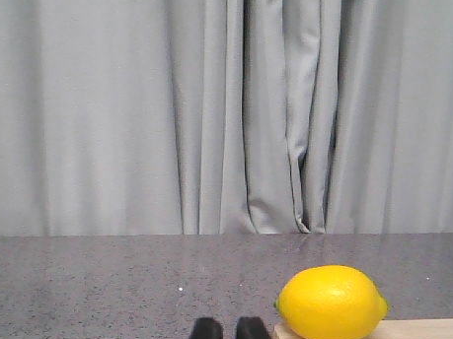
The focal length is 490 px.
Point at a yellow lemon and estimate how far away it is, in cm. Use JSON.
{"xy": [333, 305], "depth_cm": 38.8}
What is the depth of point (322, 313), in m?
0.390
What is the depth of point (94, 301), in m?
0.519
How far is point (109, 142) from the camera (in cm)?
70.4
